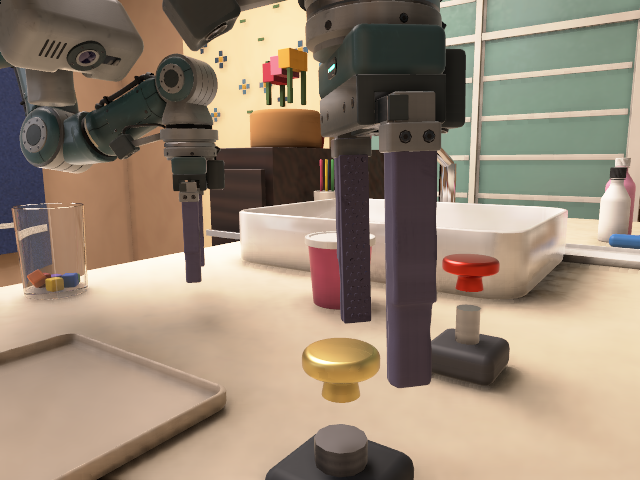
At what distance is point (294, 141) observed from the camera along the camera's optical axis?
1292 millimetres

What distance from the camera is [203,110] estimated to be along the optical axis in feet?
2.002

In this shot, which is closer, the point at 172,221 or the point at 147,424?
the point at 147,424

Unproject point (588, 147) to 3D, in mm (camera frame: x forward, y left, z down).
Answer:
(1875, -1021, -352)

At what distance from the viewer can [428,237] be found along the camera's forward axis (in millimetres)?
196

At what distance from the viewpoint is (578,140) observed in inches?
74.44

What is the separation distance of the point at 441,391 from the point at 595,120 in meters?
1.829

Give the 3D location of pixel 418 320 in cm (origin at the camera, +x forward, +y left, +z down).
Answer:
(20.3, -4.1, 3.3)

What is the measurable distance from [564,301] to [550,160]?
59.56 inches

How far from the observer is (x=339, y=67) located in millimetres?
220

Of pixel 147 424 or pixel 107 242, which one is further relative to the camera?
pixel 107 242

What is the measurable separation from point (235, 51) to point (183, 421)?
2.731m

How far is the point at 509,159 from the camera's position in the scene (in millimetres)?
2040

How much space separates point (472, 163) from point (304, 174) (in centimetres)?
110.5

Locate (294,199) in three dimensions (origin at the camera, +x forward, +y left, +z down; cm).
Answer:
(124.5, 6.4, -10.2)

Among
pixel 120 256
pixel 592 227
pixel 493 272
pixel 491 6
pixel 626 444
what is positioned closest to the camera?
pixel 626 444

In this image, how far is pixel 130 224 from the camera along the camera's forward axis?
3.681m

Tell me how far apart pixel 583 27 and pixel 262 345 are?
1.919 metres

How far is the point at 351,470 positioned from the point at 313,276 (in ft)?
1.203

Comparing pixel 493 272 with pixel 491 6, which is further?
pixel 491 6

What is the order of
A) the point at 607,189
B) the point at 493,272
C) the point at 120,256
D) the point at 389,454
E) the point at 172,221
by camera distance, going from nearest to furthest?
the point at 389,454 < the point at 493,272 < the point at 607,189 < the point at 172,221 < the point at 120,256

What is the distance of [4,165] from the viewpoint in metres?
2.868

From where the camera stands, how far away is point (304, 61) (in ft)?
4.411
